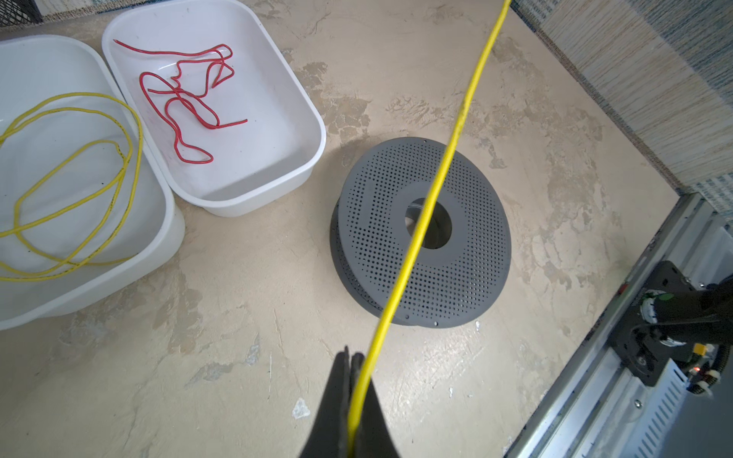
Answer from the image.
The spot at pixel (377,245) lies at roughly 10 inches from the camera.
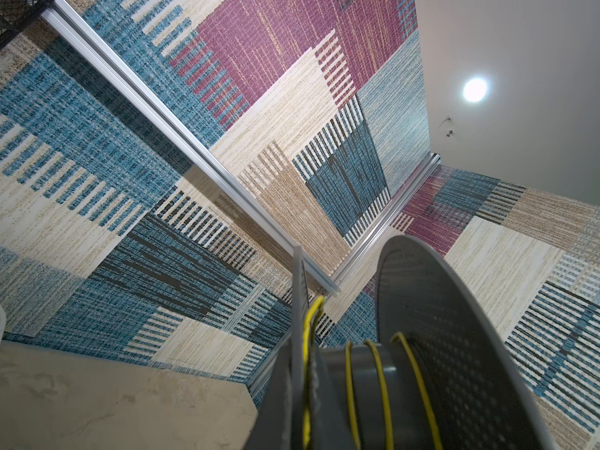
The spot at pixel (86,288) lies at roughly 17 inches from the camera.
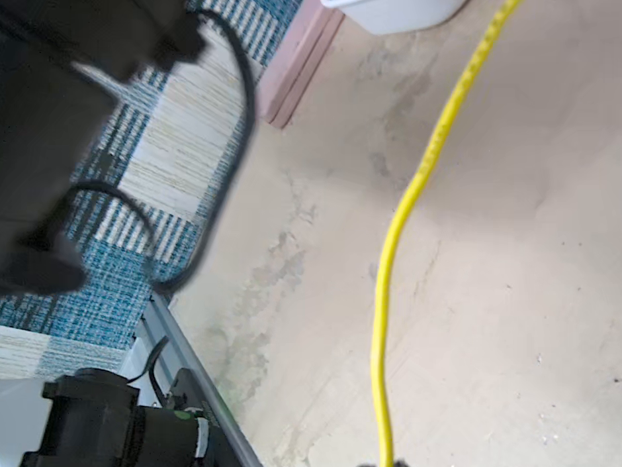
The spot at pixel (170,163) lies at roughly 28 inches from the camera.
